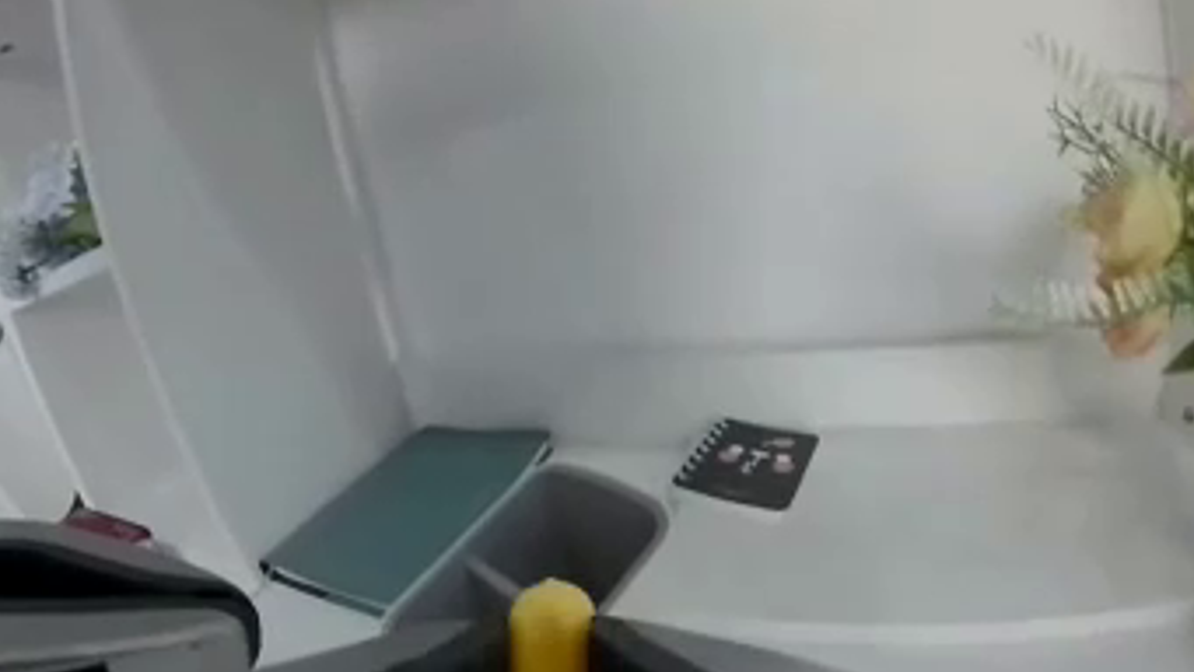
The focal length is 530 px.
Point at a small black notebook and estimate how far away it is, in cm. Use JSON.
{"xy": [747, 467], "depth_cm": 35.4}
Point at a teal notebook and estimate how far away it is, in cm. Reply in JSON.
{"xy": [407, 516], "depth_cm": 38.9}
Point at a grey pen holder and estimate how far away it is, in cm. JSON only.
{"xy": [558, 530], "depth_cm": 28.4}
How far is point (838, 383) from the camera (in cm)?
38.2
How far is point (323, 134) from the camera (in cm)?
43.0
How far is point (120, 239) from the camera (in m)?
0.27
